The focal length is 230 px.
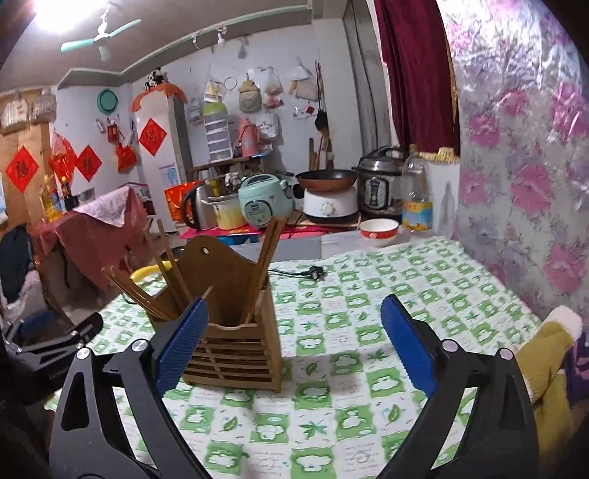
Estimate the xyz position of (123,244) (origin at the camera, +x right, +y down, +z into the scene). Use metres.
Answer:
(-1.415, 0.073, 1.478)

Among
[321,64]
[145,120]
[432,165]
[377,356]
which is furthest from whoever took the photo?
[145,120]

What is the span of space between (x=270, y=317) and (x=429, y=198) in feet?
2.02

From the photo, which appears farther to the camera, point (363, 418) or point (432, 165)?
point (432, 165)

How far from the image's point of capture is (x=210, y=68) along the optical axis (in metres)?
1.94

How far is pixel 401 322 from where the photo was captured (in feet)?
0.29

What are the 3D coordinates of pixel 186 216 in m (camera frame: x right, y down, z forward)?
(-0.524, -0.092, 1.004)

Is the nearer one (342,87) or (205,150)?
(342,87)

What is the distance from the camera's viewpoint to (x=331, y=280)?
49.5 centimetres

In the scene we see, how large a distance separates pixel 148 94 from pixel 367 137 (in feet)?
8.02

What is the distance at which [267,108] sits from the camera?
7.026 feet

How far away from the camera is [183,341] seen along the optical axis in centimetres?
8.4

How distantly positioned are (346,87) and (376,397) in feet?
7.68

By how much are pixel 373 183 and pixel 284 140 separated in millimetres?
1736

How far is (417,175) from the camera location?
0.62 meters

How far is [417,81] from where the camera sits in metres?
0.66

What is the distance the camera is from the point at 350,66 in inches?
67.90

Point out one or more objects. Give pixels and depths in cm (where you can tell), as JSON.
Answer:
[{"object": "plug", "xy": [316, 275], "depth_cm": 50.7}, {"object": "yellow sleeve", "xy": [548, 353]}, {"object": "bottle", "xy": [416, 195], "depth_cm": 63.3}, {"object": "red-and-white bowl", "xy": [379, 230], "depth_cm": 64.9}, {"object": "holder", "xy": [235, 349], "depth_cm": 22.2}]
